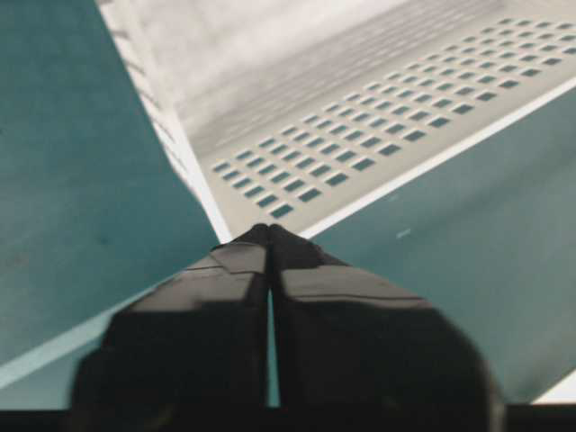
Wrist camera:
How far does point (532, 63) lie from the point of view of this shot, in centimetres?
approx. 31.9 cm
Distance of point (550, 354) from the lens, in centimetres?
approx. 53.7 cm
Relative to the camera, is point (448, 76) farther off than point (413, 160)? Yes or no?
yes
